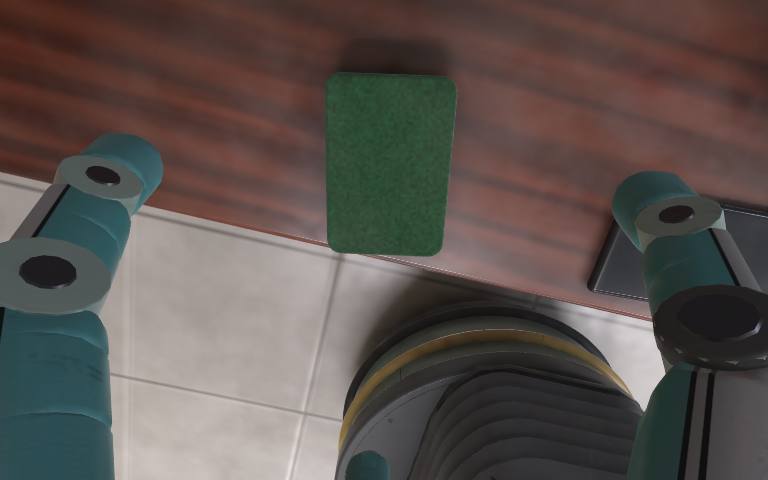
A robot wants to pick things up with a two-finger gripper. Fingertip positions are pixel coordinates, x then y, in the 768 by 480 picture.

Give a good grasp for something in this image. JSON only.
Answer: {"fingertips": [[313, 162], [463, 165]]}

